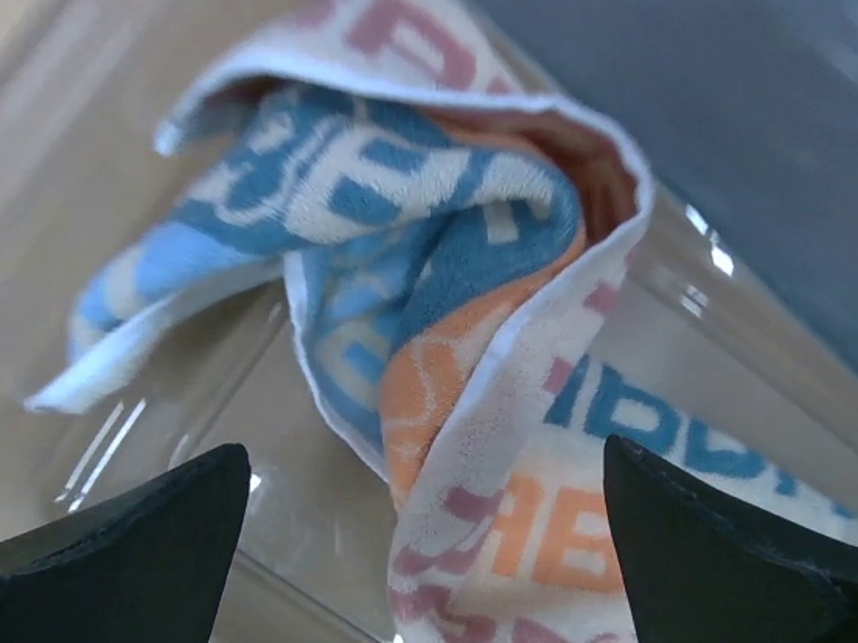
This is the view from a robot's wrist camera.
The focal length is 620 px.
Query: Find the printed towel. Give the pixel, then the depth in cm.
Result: (x=459, y=295), 18.3 centimeters
